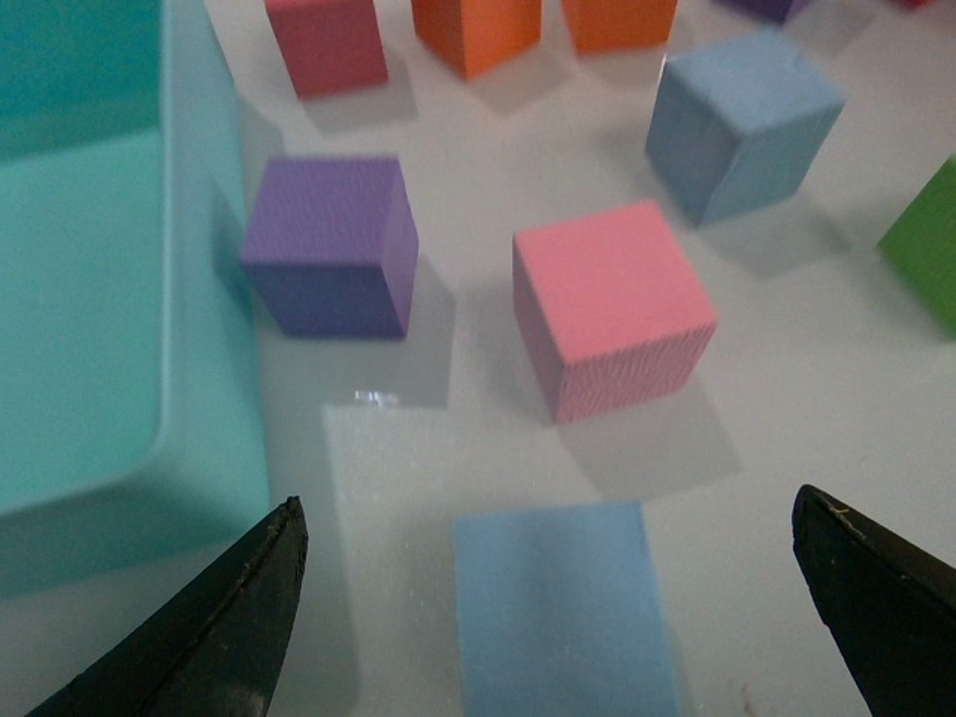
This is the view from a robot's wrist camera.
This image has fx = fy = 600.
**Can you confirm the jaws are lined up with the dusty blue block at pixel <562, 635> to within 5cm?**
no

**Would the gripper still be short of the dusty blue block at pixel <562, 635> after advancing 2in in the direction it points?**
no

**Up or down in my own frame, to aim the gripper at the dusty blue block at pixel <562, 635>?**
down

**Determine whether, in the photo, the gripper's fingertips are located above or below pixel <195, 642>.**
above

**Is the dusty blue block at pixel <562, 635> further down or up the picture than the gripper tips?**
down

